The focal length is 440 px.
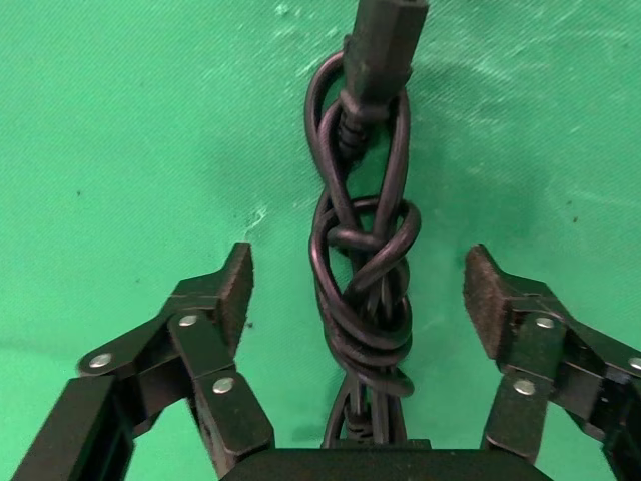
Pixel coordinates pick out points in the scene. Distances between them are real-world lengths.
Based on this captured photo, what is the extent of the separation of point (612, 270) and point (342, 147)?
4.91 inches

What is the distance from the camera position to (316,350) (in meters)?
0.21

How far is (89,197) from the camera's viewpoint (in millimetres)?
203

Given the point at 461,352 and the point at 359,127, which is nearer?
the point at 359,127

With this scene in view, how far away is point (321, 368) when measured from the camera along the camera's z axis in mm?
216

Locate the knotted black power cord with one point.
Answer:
(364, 291)

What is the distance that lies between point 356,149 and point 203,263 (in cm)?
9.1

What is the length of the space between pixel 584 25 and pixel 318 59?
0.10 m

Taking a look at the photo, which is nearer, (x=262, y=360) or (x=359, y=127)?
(x=359, y=127)

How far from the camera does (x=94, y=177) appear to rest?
200mm

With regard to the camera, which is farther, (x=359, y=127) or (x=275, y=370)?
(x=275, y=370)

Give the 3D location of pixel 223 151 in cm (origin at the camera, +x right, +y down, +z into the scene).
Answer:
(-4.1, -3.8, 18.6)

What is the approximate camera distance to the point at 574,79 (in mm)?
157

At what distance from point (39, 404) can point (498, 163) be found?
0.912ft

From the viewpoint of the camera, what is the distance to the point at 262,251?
7.85 inches

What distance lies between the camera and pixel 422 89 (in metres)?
0.17

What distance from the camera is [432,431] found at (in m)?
0.22

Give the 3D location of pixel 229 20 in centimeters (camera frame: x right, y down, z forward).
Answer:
(-3.5, -8.5, 16.9)
